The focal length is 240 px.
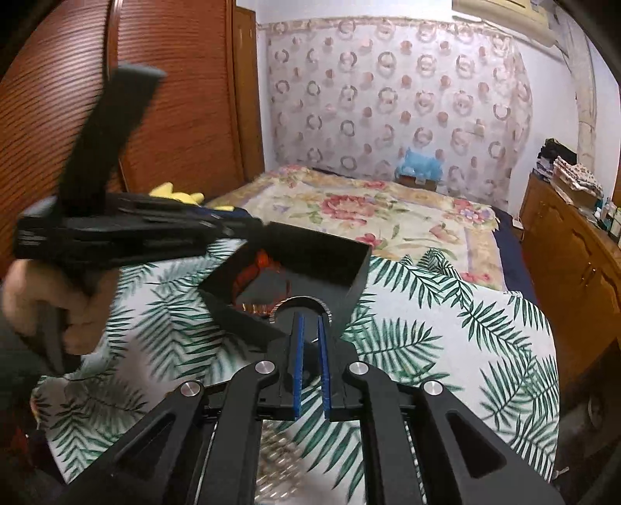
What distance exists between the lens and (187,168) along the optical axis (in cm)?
99.7

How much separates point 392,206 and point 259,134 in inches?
67.93

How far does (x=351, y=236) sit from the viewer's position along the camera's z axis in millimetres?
882

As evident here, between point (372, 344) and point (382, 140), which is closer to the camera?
point (372, 344)

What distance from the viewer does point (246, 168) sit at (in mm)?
1394

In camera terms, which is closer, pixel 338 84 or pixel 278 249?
pixel 278 249

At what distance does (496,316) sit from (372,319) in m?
0.160

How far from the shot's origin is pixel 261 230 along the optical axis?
0.647 ft

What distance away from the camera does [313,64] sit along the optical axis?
1546mm

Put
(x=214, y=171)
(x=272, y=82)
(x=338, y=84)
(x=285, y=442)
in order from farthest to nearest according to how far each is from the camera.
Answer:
(x=272, y=82)
(x=338, y=84)
(x=214, y=171)
(x=285, y=442)

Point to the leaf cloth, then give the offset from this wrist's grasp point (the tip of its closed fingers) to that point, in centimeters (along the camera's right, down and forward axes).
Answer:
(427, 330), offset (12.0, 3.4, 8.9)

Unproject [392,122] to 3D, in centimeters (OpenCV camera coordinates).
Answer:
(67.6, -113.0, 161.7)

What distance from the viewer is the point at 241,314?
0.591ft

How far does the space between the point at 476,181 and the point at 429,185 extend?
1.506 ft

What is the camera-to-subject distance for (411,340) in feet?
0.697

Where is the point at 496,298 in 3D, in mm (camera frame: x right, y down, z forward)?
(242, 46, 237)

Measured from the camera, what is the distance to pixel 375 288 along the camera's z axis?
271 millimetres

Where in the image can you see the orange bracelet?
(252,271)

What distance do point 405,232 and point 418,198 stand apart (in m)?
0.384
